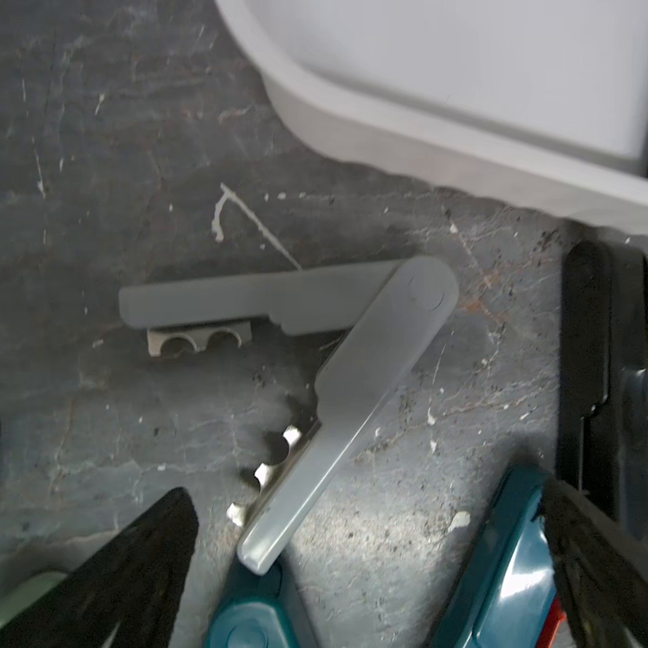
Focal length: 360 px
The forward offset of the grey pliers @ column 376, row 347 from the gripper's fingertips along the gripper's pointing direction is 6.9 centimetres.
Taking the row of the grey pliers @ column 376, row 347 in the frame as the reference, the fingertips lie below it.
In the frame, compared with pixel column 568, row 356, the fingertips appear lower.
